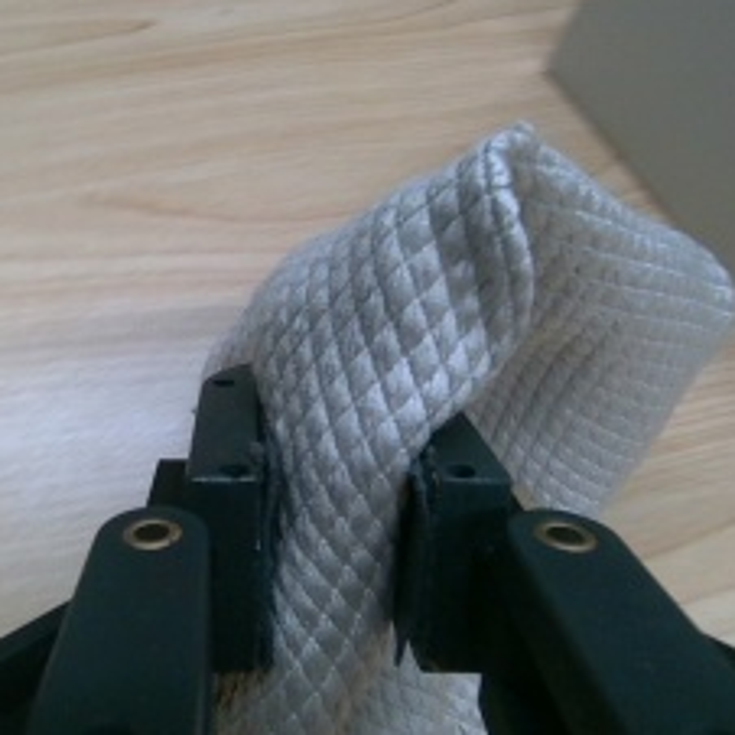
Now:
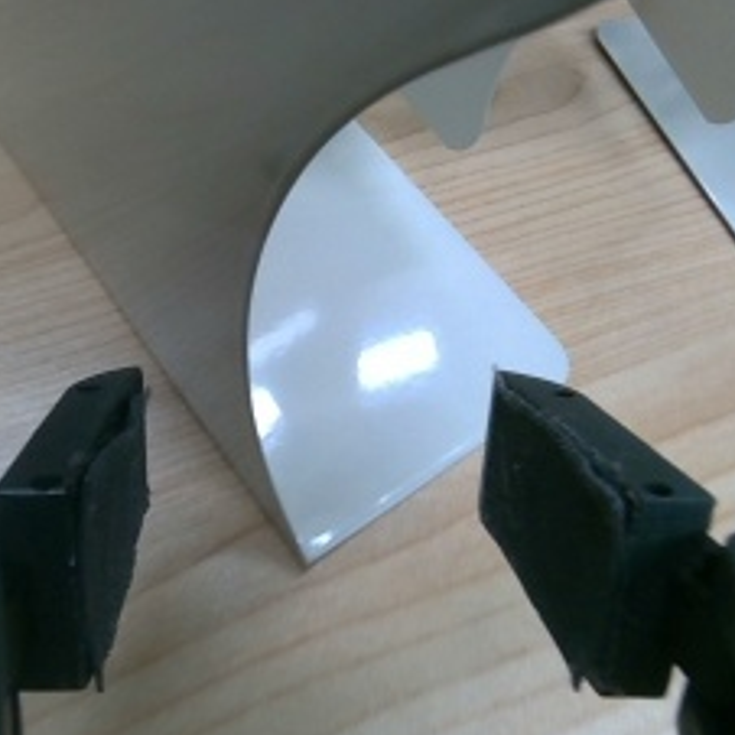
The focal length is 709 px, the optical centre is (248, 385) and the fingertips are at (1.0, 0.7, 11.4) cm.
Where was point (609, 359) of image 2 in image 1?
out of view
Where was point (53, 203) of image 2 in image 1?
[632, 161]
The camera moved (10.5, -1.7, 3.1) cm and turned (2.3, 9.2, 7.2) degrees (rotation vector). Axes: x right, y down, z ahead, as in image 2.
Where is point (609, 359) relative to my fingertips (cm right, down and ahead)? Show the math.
Match in image 1: out of view, so can't triangulate
Estimated depth ≈ 16.8 cm
Right of the camera = (x − centre x) × depth ÷ focal length = (609 − 248) × 16.8 ÷ 709 = 8.6 cm
Down from the camera = (y − centre y) × depth ÷ focal length = (359 − 385) × 16.8 ÷ 709 = -0.6 cm
Offset = (right, down, depth) − fingertips = (8.6, -0.6, 16.8) − (1.0, 0.7, 11.4) = (7.6, -1.3, 5.4) cm
Would closing now pinch that exact spot? no
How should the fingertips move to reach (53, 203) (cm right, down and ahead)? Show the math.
Match in image 1: (632, 161)
Lens distortion: small
With the camera's turn undone = (632, 161) rotated by (-2.3, -9.2, -7.2) degrees = (466, 170)
Disparity in x = 466 − 53 = 413 px
Pixels from centre = 466 − 248 = 218 px
Depth = (focal length × move right − pixels from centre × move ahead) ÷ disparity = (709 × 10.5 − 218 × 3.1) ÷ 413 = (7444.5 − 675.8) ÷ 413 = 6768.7 ÷ 413 = 16.4 cm
Right of the camera = (x − centre x) × depth ÷ focal length = (53 − 248) × 16.4 ÷ 709 = -4.5 cm
Down from the camera = (y − centre y) × depth ÷ focal length = (203 − 385) × 16.4 ÷ 709 = -4.2 cm
Offset = (right, down, depth) − fingertips = (-4.5, -4.2, 16.4) − (1.0, 0.7, 11.4) = (-5.5, -4.9, 5.0) cm
Would closing now pinch that exact spot? no
